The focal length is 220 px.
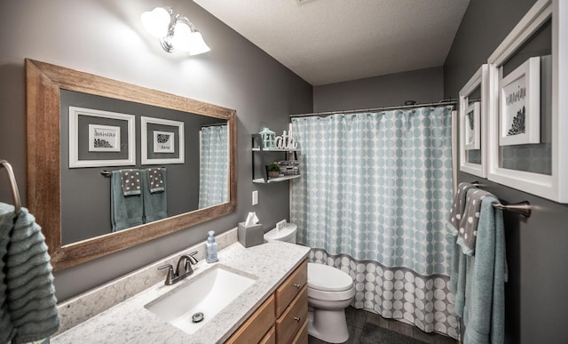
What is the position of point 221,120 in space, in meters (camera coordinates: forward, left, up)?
(1.61, 0.45, 0.37)

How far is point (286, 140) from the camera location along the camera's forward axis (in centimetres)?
228

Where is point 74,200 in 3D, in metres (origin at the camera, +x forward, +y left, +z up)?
(0.92, 0.87, -0.12)

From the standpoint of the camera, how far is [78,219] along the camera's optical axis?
0.93m

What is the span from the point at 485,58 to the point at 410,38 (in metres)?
0.94

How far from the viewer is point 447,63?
2.15 meters

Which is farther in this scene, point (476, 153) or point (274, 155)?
point (274, 155)

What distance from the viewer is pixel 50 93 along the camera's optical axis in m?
0.84

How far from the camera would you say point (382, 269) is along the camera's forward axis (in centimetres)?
214

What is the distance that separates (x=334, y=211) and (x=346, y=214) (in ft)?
0.43

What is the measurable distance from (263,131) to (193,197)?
0.88 metres

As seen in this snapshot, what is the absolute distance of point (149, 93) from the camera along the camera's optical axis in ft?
3.82

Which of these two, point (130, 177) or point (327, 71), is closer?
point (130, 177)

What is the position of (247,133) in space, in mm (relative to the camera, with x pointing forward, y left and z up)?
(1883, 311, 322)

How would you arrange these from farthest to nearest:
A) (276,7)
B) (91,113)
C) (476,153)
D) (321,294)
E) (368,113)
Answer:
1. (368,113)
2. (321,294)
3. (276,7)
4. (476,153)
5. (91,113)

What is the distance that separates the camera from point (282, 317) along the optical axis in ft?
4.13

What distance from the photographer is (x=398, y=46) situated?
2006 mm

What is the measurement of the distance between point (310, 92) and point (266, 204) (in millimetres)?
1740

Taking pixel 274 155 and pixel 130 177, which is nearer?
pixel 130 177

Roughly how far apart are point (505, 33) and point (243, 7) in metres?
1.40

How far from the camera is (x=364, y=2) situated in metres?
1.44

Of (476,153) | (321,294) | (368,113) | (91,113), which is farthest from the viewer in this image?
(368,113)

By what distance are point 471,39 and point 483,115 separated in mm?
702
